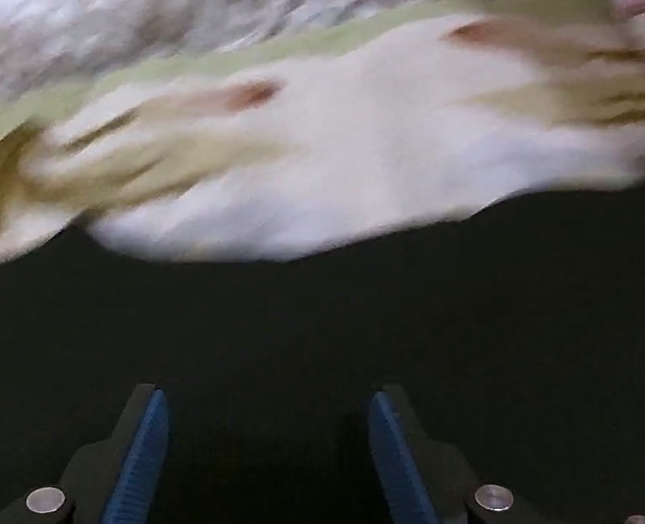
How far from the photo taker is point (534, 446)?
0.12 m

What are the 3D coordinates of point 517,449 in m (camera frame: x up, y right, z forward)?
(-0.047, 0.051, 0.121)

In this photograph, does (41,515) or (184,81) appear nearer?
(41,515)

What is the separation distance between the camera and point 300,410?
0.15m

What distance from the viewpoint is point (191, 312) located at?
7.25 inches

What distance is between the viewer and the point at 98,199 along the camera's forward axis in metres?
0.28

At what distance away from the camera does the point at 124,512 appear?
7.8cm

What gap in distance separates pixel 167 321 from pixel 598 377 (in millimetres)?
145

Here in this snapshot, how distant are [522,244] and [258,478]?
112mm

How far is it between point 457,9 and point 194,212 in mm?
255

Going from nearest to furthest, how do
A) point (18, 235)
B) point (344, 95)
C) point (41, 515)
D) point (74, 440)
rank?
point (41, 515)
point (74, 440)
point (18, 235)
point (344, 95)

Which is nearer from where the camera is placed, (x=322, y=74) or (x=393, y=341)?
(x=393, y=341)

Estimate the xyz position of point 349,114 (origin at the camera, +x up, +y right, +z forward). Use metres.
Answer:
(0.086, 0.017, 0.295)

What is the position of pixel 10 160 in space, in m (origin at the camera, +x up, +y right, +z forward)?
(0.081, -0.240, 0.347)

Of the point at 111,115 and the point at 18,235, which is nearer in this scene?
the point at 18,235

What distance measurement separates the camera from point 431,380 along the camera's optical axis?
14.3 cm

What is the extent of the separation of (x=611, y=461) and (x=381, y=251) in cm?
10.4

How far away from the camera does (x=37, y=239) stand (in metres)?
0.27

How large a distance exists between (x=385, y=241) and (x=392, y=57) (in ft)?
0.61

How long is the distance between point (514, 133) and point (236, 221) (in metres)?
0.14

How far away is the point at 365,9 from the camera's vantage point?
418 millimetres

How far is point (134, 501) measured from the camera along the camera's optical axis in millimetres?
84

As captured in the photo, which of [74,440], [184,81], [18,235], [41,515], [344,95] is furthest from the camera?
[184,81]
